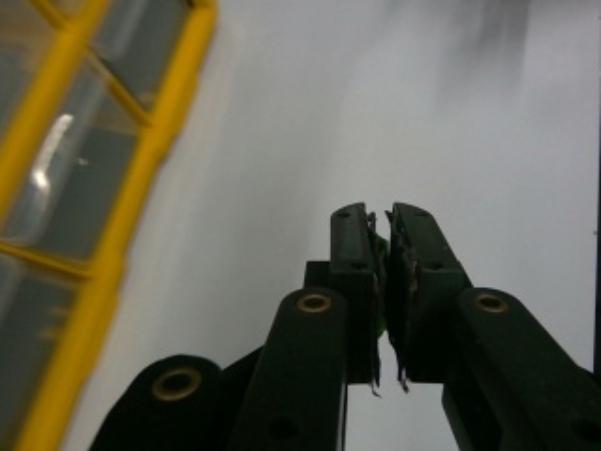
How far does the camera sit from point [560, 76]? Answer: 0.317 meters.
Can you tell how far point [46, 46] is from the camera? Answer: 0.231 meters.
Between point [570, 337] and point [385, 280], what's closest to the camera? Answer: Point [385, 280].
